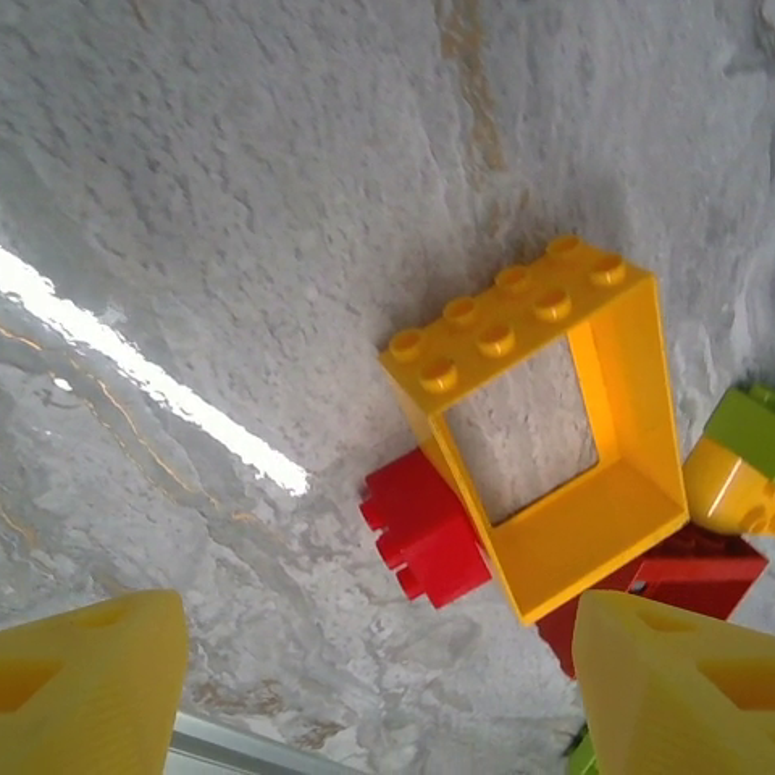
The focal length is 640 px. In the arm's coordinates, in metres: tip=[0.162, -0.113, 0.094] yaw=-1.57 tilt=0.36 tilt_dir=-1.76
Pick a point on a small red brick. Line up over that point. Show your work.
Small red brick: pixel (425, 528)
Where the gripper would land: (265, 371)
Gap right in the picture ≈ 0.034 m
Gap up in the picture ≈ -0.039 m
Picture right, in the arm's axes = (cos(yaw), sin(yaw)) = (cos(-1.57), sin(-1.57)) = (0.001, -1.000)
Picture up, in the arm's axes = (-sin(yaw), cos(yaw)) = (1.000, 0.001)
Move = gap right × picture right + gap up × picture up = 0.034 × (0.001, -1.000) + (-0.039) × (1.000, 0.001) = (-0.039, -0.034) m
Goal = tip + move = (0.162, -0.113) + (-0.039, -0.034) = (0.123, -0.147) m
Distance to move = √((-0.039)² + (-0.034)²) = 0.052 m
Lined up before moving (within 0.02 m)? 0.052 ≥ 0.02, so no
